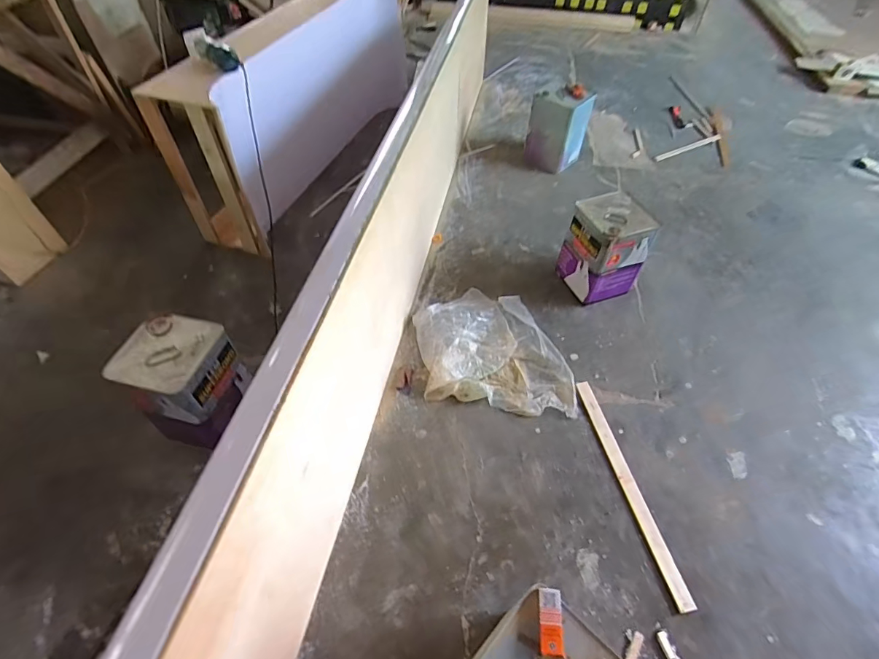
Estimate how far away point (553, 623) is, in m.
0.831
